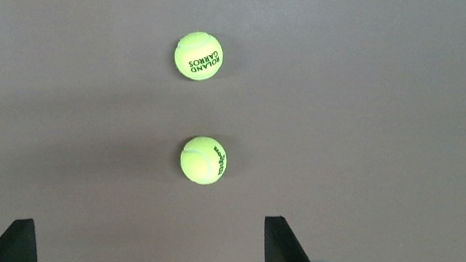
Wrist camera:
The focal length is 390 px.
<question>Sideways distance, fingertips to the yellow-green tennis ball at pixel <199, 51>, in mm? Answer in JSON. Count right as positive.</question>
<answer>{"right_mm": 46}</answer>
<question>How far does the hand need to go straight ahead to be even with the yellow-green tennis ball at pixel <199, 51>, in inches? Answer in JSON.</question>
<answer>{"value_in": 14.6}</answer>
